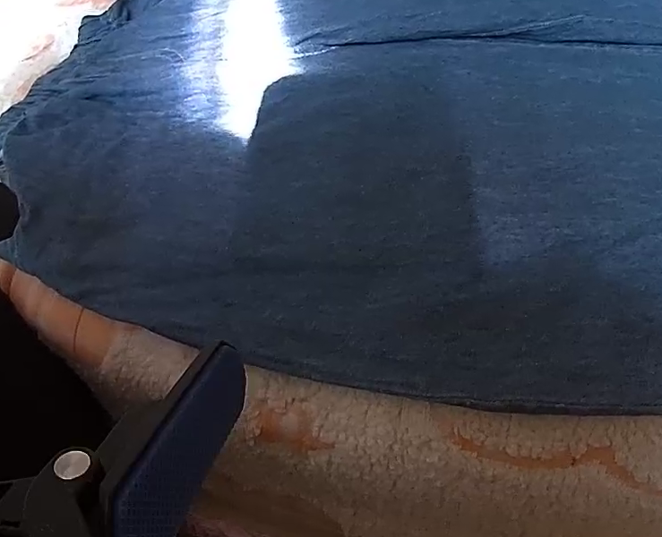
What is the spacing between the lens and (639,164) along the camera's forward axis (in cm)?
19.5

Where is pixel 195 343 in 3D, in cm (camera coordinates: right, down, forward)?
(-5.5, 3.0, 21.6)

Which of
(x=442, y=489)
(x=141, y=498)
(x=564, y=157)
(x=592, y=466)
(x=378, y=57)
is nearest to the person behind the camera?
(x=141, y=498)

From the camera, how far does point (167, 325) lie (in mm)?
222

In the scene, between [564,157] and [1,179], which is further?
[1,179]

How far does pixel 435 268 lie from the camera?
195 millimetres

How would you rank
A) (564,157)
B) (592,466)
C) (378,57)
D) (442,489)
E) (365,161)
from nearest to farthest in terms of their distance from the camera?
(592,466)
(442,489)
(564,157)
(365,161)
(378,57)

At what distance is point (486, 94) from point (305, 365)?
0.152m

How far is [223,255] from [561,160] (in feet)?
0.477

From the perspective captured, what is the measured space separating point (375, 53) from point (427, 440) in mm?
207

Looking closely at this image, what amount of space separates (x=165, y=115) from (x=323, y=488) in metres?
0.211

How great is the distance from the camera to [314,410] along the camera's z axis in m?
0.199

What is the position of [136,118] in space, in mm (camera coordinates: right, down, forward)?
(-117, -82, 299)

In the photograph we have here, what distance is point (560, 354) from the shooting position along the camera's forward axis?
16.7 cm

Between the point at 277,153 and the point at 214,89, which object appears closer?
the point at 277,153

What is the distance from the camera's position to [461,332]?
181 mm

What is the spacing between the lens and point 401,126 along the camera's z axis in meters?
0.244

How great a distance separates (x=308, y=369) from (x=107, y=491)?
12.5 centimetres

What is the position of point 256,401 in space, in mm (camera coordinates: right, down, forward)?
(-30, 52, 211)

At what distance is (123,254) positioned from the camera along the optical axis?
243 mm

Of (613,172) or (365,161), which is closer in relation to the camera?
(613,172)

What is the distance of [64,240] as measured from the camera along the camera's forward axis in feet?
0.840

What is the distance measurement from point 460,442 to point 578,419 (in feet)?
0.130
